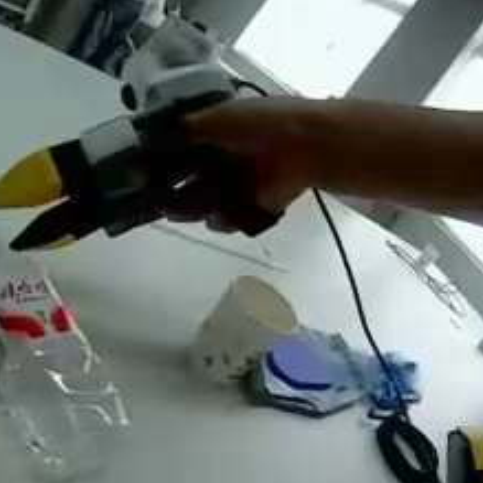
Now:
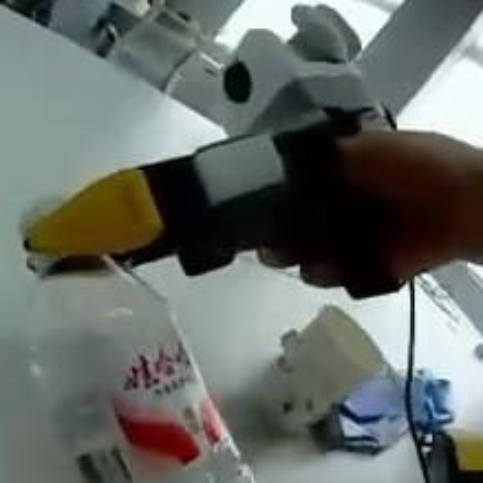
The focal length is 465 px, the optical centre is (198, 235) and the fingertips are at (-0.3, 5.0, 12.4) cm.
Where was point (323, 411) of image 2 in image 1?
[241, 366]
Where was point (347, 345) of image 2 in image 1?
[257, 307]
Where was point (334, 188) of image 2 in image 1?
[191, 152]
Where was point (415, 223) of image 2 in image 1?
[264, 171]
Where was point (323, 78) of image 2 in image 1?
[173, 79]
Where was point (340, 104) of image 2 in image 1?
[183, 94]
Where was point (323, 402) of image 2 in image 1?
[238, 357]
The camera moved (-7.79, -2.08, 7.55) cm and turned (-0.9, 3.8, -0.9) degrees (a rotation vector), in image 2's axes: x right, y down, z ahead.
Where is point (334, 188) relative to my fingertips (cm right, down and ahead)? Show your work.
Match in image 1: (191, 152)
Lens distortion: small
Without the rotation = (191, 152) rotated by (0.9, -3.8, 0.9) degrees = (161, 144)
Shift in x = 161 - 334 = -173 px
Pixels from centre = 161 - 198 = -37 px
Depth = (focal length * move right - pixels from centre * move ahead) / shift = (465 * (-7.79) - (-37) * 7.55) / (-173) = (-3622.35 - (-279.35)) / (-173) = -3343 / (-173) = 19.3 cm
Right of the camera ~ 5.8 cm
Down from the camera ~ -2.0 cm
Offset = (right, down, depth) - fingertips = (5.8, -2.0, 19.3) - (-0.3, 5.0, 12.4) = (6.1, -7.0, 6.9) cm
Between the fingers? no
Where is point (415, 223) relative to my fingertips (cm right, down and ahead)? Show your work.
Match in image 1: (264, 171)
Lens distortion: too large to triangulate
Estimated depth ~ 20.3 cm
Right of the camera ~ 10.3 cm
Down from the camera ~ -0.5 cm
Offset = (right, down, depth) - fingertips = (10.3, -0.5, 20.3) - (-0.3, 5.0, 12.4) = (10.6, -5.5, 7.9) cm
Between the fingers? no
